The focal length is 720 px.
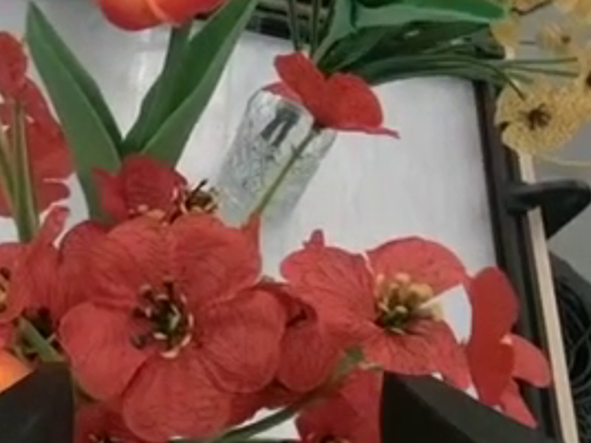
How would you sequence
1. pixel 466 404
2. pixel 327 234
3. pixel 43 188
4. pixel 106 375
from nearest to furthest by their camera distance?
pixel 466 404 < pixel 106 375 < pixel 43 188 < pixel 327 234

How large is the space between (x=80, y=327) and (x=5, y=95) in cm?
10.9

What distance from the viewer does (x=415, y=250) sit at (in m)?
0.128

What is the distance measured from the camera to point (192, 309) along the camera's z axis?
0.394ft

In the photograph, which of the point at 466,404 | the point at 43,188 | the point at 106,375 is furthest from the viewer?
the point at 43,188

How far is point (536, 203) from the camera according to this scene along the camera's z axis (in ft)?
2.004

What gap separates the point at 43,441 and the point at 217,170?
482 millimetres

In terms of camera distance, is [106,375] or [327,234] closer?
[106,375]

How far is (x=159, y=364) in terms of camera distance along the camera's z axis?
11.8cm

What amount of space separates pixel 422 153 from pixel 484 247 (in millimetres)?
97

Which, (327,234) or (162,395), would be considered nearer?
(162,395)

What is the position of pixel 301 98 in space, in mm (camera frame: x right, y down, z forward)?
(0, -30, 183)

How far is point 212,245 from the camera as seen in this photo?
0.397ft

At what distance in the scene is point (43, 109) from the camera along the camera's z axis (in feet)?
0.635

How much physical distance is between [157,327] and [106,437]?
0.046 meters

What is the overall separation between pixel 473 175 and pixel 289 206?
0.175 meters

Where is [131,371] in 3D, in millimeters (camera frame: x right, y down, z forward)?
(-28, 25, 116)

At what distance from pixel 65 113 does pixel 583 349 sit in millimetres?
837

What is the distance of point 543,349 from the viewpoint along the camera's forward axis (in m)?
0.546

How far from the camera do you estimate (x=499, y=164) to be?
638 millimetres

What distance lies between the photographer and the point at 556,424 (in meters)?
0.514

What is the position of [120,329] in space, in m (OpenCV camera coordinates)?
(-0.030, 0.018, 0.117)
